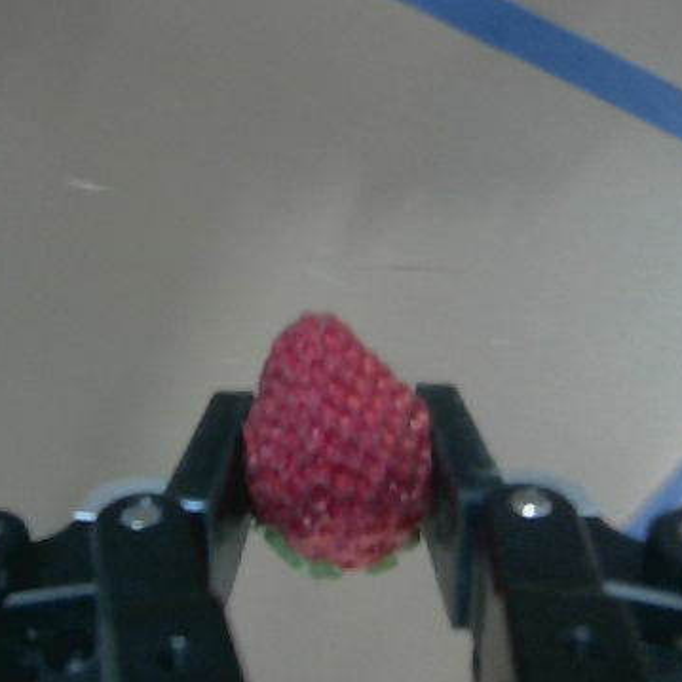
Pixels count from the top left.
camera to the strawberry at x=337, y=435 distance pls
Approx. 12.6 cm

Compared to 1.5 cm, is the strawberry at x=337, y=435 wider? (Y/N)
Y

